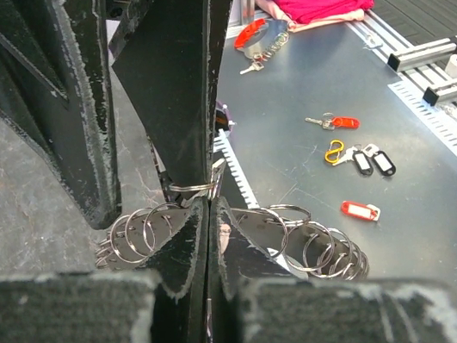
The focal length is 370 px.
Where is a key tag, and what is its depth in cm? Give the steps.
Position in the image: (367, 212)
Edge pixels: (341, 208), (378, 214)
Span in pixels = sqrt((378 - 341)^2 + (214 - 208)^2) = 37 px
Actual span ≈ 5.3 cm
Distance = focal length * actual span / span in pixels = 370 * 5.3 / 37 = 53.0 cm
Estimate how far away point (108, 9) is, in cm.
14.9
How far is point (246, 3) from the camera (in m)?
0.86
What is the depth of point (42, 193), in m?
0.61
